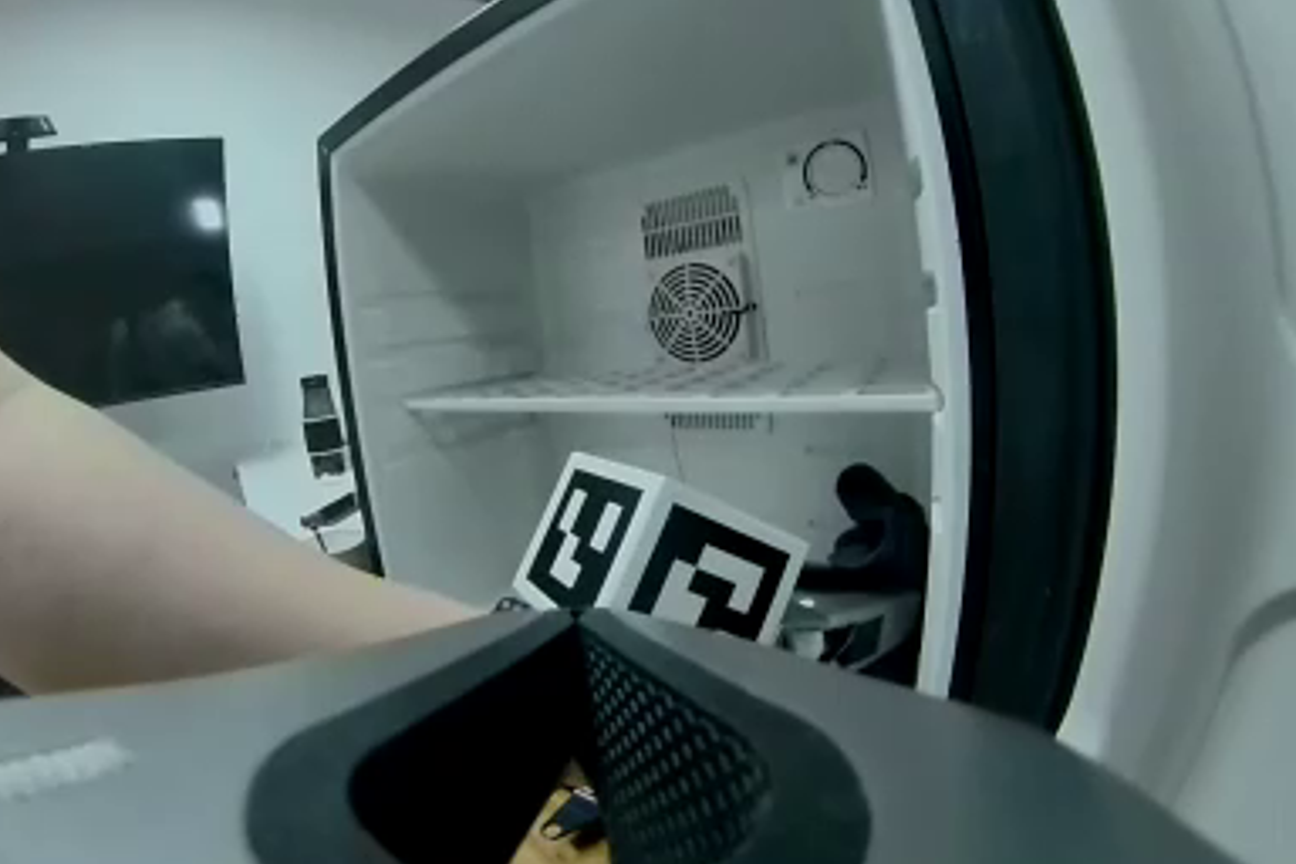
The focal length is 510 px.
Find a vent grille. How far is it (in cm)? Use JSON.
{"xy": [686, 224], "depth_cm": 41.4}
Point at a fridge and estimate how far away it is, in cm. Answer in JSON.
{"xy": [835, 207], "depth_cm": 33.9}
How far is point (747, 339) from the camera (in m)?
0.39
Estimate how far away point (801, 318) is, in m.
0.36
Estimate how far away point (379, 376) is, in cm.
37.9
